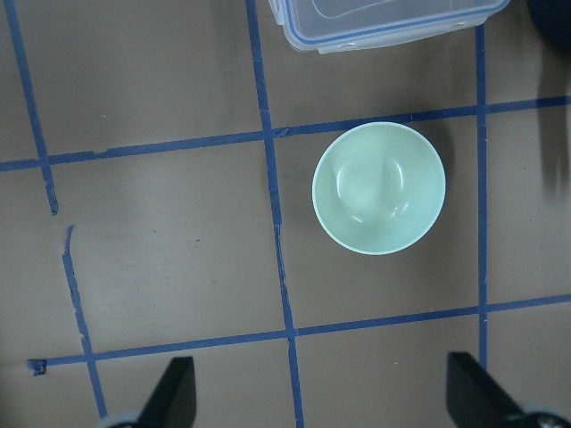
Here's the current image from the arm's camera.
Width-wise, the green bowl at pixel [377, 189] comes in at 13.5 centimeters.
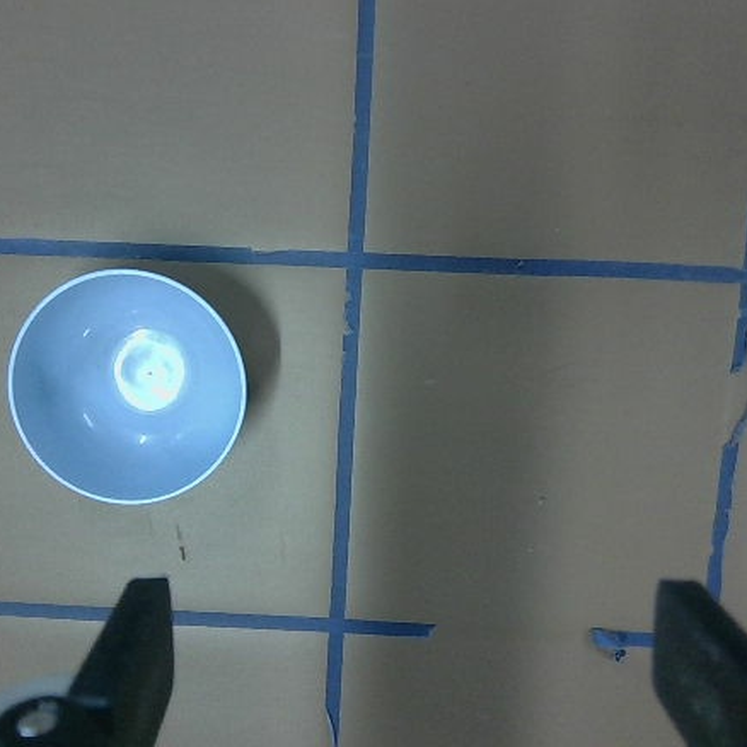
Width-wise, the blue bowl at pixel [128, 384] comes in at 13.4 centimeters.
